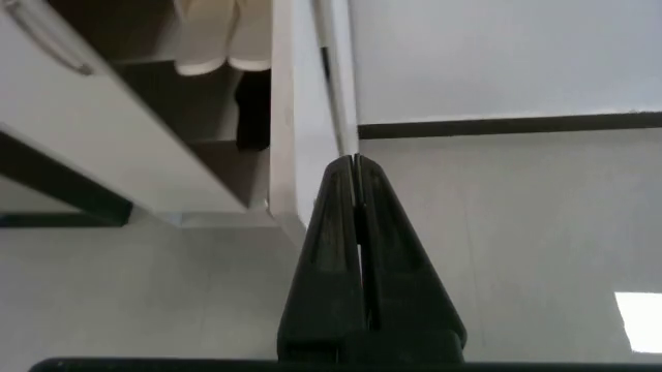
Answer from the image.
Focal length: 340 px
Which one's further back, pixel <602, 345> or pixel <641, 166>?
=> pixel <641, 166>
I want to know how far pixel <501, 209> is from pixel <602, 345>. Use mm.
=> 381 mm
Pixel <557, 146> and pixel <156, 258>: distance? Use mm.
=> 1248 mm
Looking at this photo, what's the depth of pixel <216, 322>? Use mm.
=> 944 mm
I need the actual distance from pixel <497, 174> to pixel <216, 322>, not the on-screen one. Use mm.
=> 906 mm
